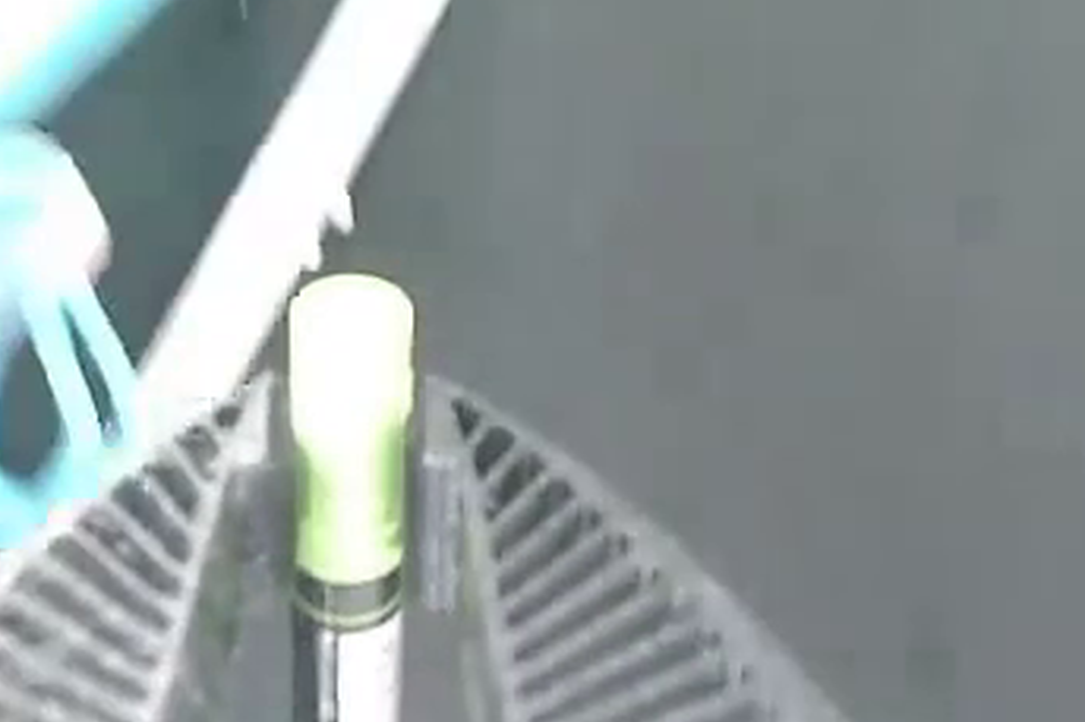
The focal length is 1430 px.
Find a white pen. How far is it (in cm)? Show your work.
Location: (310, 137)
Edge pixels: (253, 155), (350, 208)
Size in pixels = sqrt((350 - 253)^2 + (208 - 155)^2) = 111 px
Real size: about 2.5 cm
Depth = focal length * real size / size in pixels = 1430 * 2.5 / 111 = 32.2 cm
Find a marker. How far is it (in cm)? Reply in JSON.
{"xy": [351, 405], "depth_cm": 12.7}
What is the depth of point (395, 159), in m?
0.33
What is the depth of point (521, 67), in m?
0.34
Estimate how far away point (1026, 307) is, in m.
0.35
